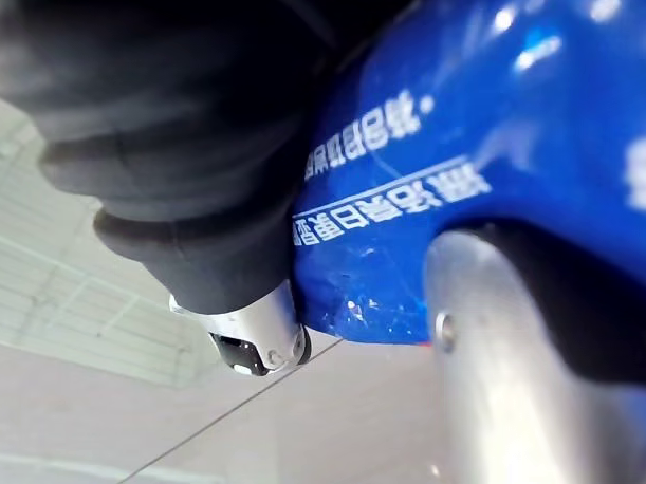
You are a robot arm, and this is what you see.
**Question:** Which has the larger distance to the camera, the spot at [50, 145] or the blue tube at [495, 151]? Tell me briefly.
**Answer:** Looks like the spot at [50, 145].

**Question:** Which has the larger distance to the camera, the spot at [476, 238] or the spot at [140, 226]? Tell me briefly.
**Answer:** Looks like the spot at [140, 226].

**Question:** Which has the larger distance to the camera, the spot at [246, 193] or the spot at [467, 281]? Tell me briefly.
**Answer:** Looks like the spot at [246, 193].

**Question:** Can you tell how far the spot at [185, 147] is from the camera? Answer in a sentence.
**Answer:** It's about 6.2 cm away.

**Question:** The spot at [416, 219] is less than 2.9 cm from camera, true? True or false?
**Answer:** false

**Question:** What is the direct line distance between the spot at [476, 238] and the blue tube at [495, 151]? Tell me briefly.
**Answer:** Straight line: 1.1 cm.

